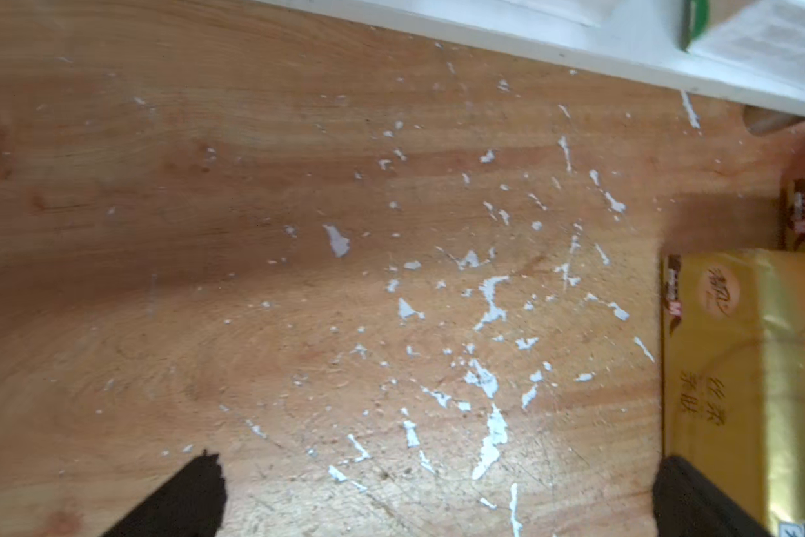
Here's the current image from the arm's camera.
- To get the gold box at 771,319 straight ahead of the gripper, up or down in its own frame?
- down
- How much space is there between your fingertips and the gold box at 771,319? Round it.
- around 21 cm
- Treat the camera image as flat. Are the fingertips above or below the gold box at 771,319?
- below
